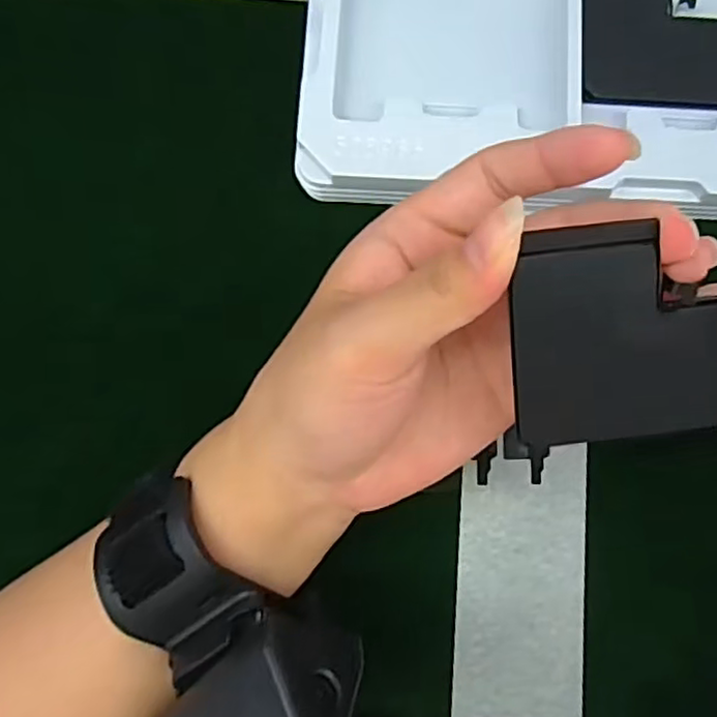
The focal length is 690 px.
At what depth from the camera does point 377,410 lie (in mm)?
188

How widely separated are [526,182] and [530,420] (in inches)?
2.62

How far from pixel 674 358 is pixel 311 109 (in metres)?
0.18

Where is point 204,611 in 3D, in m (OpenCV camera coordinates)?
(-0.042, 0.074, 0.223)

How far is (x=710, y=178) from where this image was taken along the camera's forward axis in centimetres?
25.3

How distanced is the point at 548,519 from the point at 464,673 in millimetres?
67

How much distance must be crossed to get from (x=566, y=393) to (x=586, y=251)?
4.2 centimetres

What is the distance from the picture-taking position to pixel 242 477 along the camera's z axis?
0.22 meters

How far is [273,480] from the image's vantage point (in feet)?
0.71

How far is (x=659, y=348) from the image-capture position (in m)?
0.17

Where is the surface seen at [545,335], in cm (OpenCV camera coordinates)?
(5.2, -0.7, 17.7)

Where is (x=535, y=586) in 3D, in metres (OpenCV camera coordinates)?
(0.074, 0.090, 0.275)

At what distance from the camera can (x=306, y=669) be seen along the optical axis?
0.655 feet

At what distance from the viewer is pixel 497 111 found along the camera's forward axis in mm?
274

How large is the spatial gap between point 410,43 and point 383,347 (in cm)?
17.5

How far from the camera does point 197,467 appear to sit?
231 millimetres

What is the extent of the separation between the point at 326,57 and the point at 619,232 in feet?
0.56

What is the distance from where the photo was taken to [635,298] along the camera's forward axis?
168 mm
